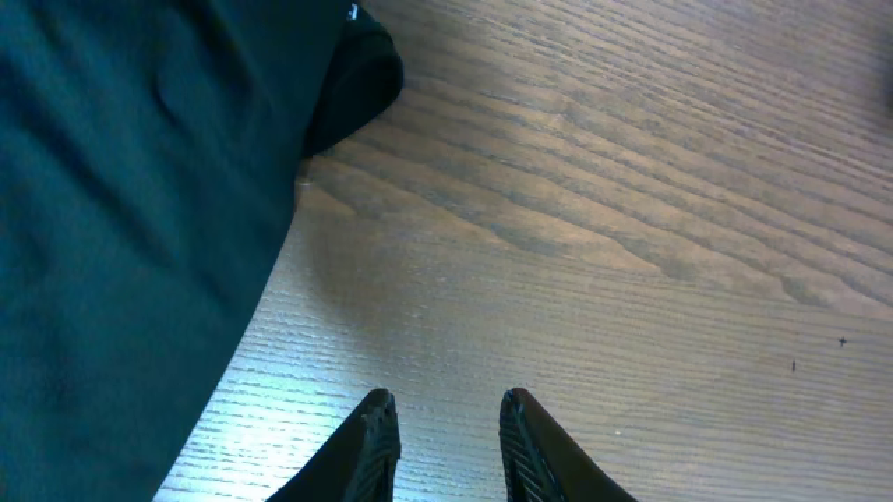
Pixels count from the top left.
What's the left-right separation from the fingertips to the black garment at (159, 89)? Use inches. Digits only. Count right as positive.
-4.0
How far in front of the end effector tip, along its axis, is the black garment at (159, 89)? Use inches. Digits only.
3.9
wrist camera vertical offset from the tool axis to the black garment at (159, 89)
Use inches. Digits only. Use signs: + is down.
-2.1
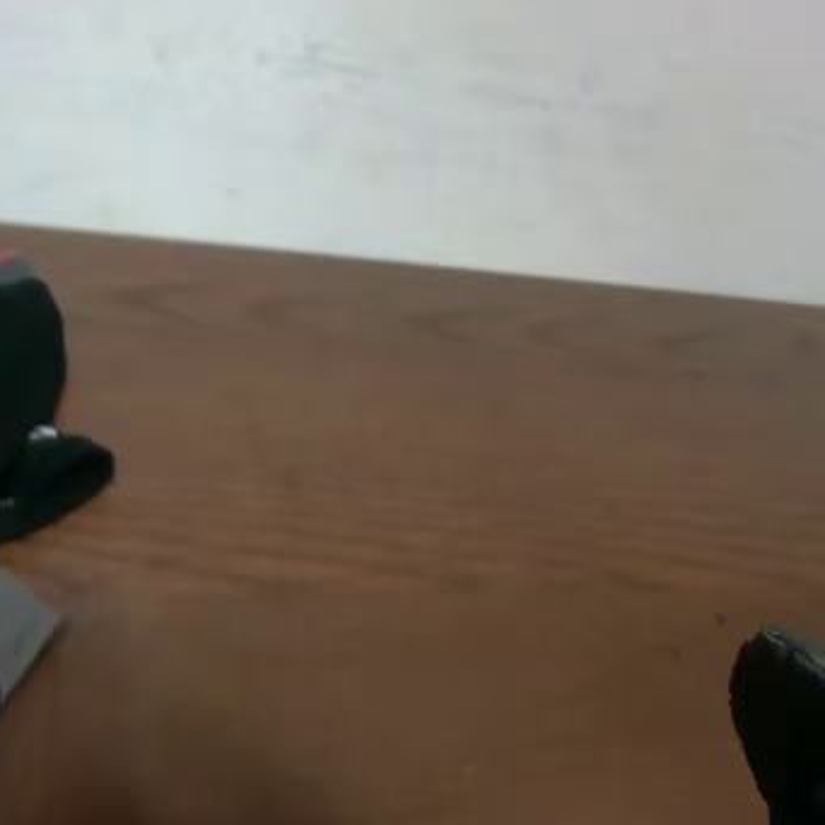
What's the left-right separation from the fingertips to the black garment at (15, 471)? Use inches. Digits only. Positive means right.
-5.9
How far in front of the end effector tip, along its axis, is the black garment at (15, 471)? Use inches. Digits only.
8.3
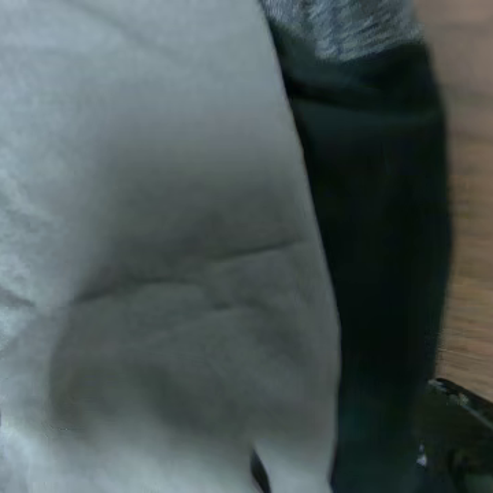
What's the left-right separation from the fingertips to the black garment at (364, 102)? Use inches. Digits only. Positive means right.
2.3
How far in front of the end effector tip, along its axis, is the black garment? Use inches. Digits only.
4.0
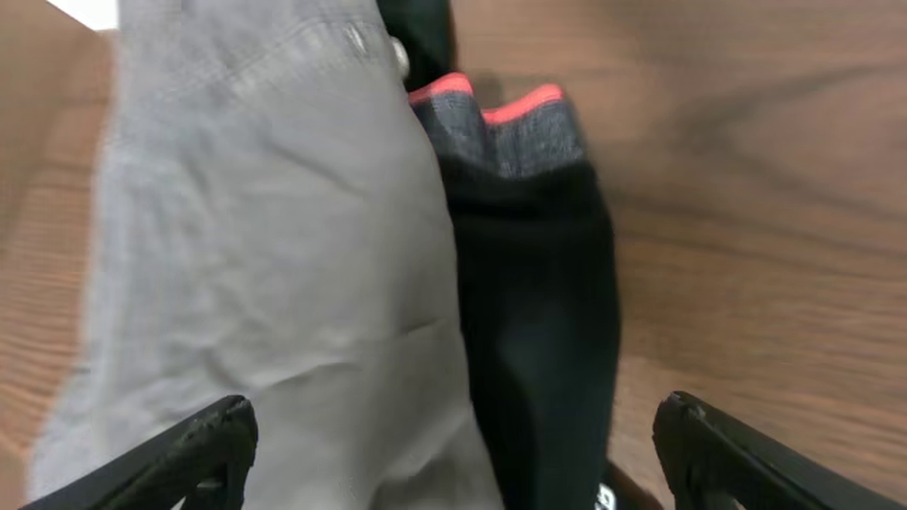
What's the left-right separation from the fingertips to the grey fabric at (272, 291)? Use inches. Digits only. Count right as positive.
-2.7
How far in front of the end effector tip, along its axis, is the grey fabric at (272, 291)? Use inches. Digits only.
3.1
